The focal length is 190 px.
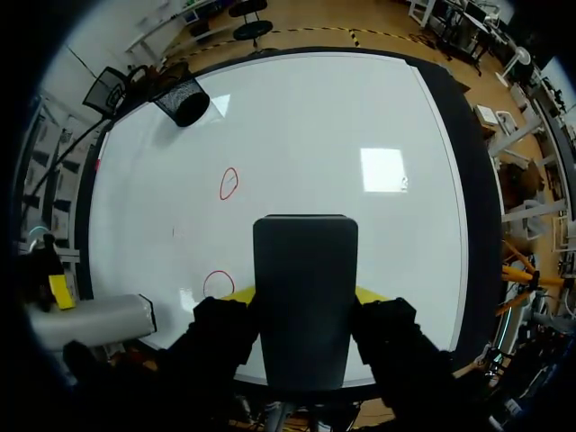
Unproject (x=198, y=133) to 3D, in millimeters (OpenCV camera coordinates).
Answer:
(-177, -142, 269)

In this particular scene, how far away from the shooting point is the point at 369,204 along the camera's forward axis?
0.227m

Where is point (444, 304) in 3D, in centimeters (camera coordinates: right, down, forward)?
(20.9, 12.9, 19.6)

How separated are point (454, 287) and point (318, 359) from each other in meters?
0.246

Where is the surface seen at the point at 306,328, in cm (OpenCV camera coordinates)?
(0.3, 6.0, 8.9)

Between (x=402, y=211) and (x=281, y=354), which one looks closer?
(x=281, y=354)

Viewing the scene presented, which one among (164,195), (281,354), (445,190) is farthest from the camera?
(164,195)

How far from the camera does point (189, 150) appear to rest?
0.266 metres

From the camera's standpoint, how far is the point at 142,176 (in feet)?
0.895

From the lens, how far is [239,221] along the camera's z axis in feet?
0.787

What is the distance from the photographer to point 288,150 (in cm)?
24.7

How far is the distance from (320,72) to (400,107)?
152 millimetres

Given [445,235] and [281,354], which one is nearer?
[281,354]

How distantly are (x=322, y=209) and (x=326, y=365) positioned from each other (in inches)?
6.92

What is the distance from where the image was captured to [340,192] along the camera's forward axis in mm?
233

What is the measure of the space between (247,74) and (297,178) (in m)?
0.250

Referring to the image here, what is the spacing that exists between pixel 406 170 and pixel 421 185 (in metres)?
0.031

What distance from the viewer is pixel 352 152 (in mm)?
239

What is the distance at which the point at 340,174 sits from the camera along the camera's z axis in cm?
23.6

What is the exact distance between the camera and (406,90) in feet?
0.811

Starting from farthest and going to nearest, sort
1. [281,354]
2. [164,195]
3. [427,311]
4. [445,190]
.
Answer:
[164,195] > [445,190] > [427,311] > [281,354]

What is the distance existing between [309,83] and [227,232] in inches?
10.70
